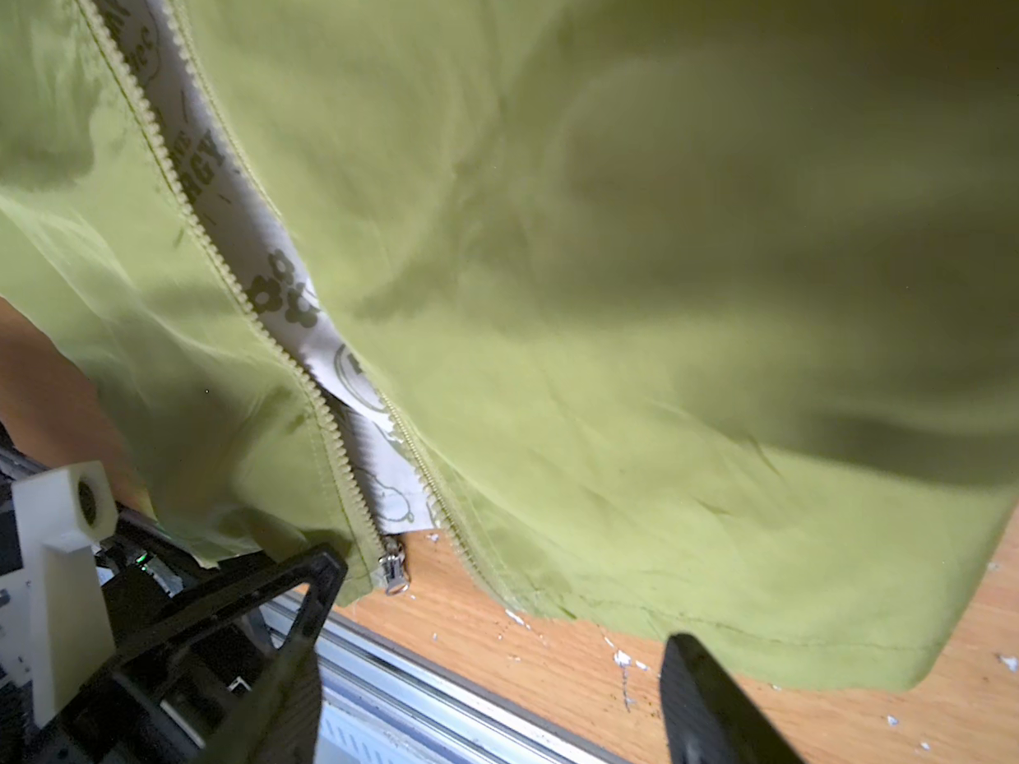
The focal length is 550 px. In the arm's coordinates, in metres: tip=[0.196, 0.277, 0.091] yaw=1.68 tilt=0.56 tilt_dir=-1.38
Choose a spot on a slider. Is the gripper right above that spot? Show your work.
Slider: pixel (391, 565)
Where the gripper would land: (601, 467)
Offset right in the picture ≈ -0.095 m
Offset up in the picture ≈ -0.109 m
Picture right, in the arm's axes = (cos(yaw), sin(yaw)) = (cos(1.68), sin(1.68)) = (-0.109, 0.994)
Picture up, in the arm's axes = (-sin(yaw), cos(yaw)) = (-0.994, -0.109)
Move = offset right × picture right + offset up × picture up = -0.095 × (-0.109, 0.994) + (-0.109) × (-0.994, -0.109) = (0.119, -0.083) m
Target = tip + move = (0.196, 0.277) + (0.119, -0.083) = (0.315, 0.194) m
Distance to move = √(0.119² + (-0.083)²) = 0.145 m
Lined up (within 0.02 m)? 0.145 ≥ 0.02, so no
